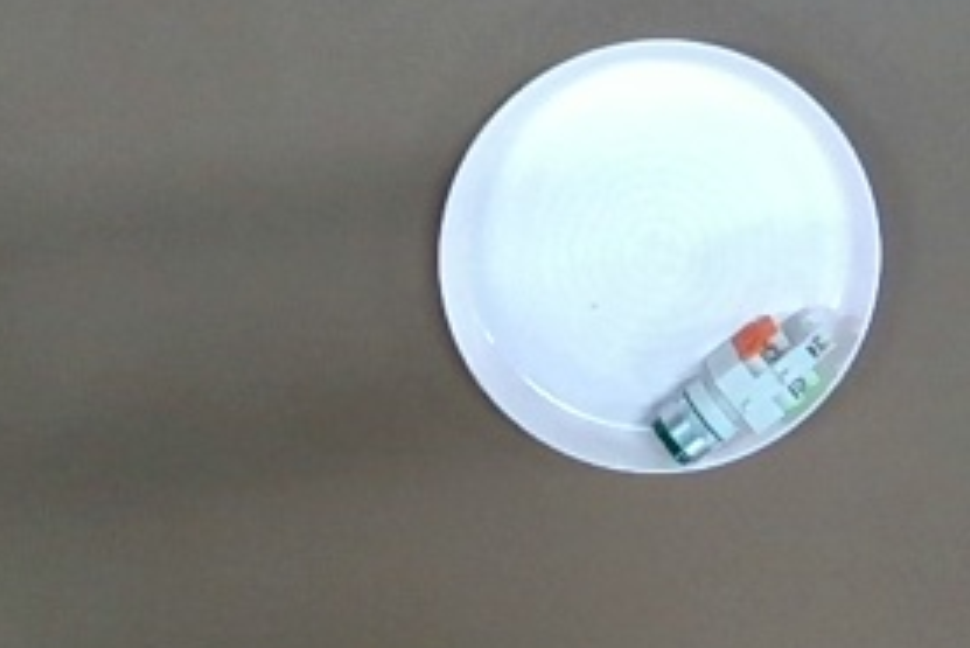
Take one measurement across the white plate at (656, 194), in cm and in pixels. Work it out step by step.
True span ≈ 18.3 cm
Edge pixels: (507, 413), (814, 106)
Span in the image = √((814 − 507)² + (413 − 106)²) = 434 px
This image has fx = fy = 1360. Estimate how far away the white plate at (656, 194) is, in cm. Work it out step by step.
Depth = focal length × true span ÷ span in the image = 1360 × 18.3 ÷ 434 = 57.3 cm
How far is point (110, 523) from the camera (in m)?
0.611
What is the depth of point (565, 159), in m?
0.572
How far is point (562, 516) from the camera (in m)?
0.605
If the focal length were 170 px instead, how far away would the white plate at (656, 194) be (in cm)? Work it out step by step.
Depth = focal length × true span ÷ span in the image = 170 × 18.3 ÷ 434 = 7.2 cm
